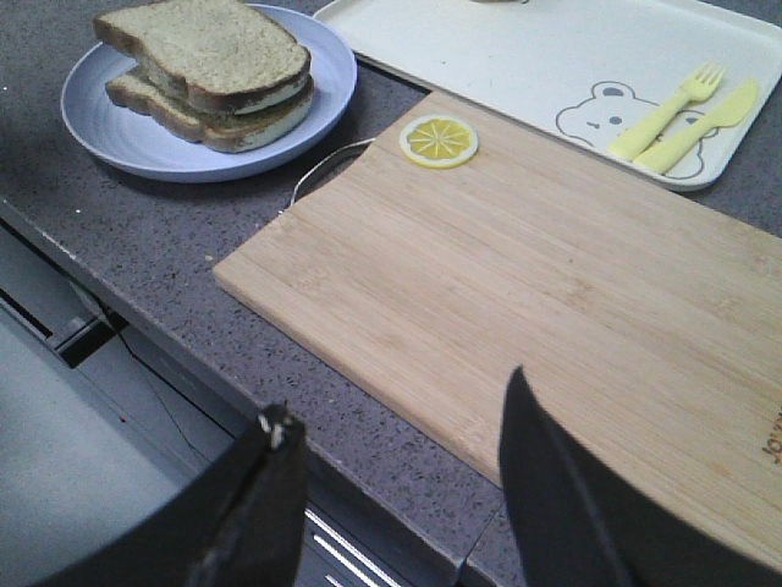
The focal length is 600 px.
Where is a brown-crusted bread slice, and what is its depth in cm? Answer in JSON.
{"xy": [218, 55], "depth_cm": 44.2}
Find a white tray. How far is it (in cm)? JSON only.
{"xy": [574, 67], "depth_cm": 53.0}
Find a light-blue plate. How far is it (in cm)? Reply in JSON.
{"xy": [124, 137], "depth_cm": 46.8}
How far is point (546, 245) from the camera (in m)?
0.380
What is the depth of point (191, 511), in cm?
7.7
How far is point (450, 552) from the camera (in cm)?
28.2
